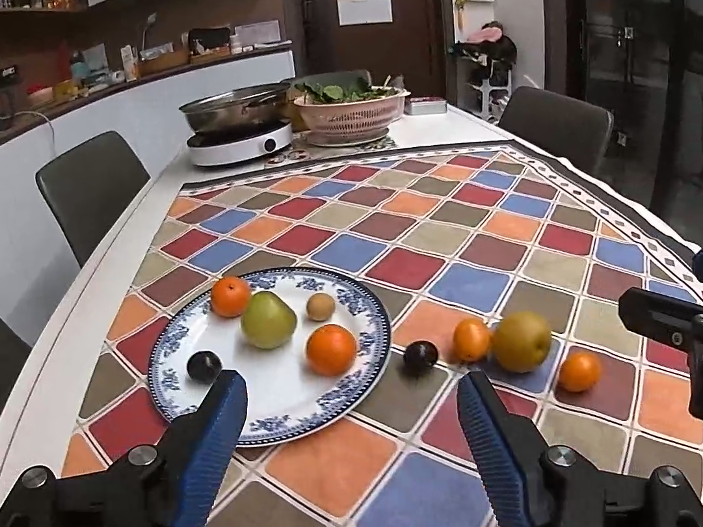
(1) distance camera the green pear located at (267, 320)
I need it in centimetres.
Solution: About 32.9 cm.
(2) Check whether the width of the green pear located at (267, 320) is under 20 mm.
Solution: No.
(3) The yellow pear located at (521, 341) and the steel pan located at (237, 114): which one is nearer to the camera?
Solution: The yellow pear.
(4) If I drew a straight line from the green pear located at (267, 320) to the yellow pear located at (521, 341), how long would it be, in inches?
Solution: About 8.0 in.
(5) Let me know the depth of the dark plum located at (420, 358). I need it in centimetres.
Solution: About 29.8 cm.
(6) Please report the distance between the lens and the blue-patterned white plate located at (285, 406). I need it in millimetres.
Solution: About 286 mm.
